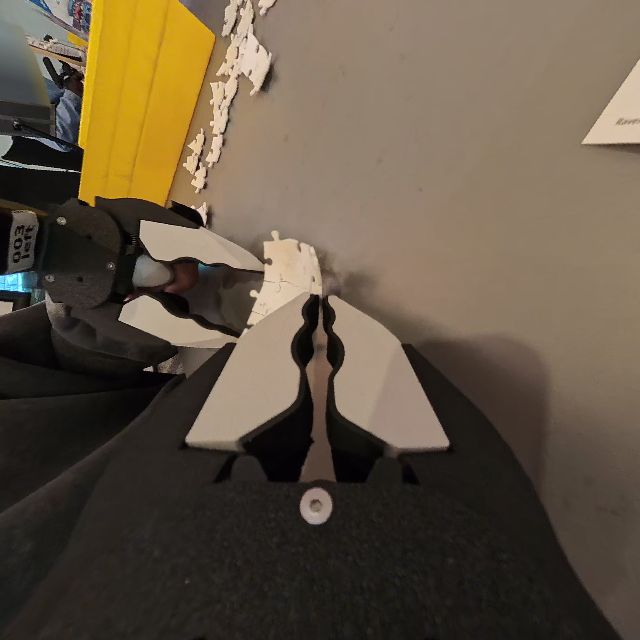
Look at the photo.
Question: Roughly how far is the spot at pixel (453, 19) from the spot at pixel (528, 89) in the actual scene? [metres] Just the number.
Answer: 0.056

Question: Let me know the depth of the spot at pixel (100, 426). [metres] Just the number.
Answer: 0.295

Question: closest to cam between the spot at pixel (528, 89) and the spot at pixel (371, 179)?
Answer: spot at pixel (528, 89)

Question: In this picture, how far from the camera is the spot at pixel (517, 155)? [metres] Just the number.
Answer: 0.101

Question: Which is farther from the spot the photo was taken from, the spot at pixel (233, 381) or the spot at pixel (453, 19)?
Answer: spot at pixel (453, 19)

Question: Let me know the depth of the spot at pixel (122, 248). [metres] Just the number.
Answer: 0.192

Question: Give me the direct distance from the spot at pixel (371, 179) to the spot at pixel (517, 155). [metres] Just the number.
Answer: 0.067

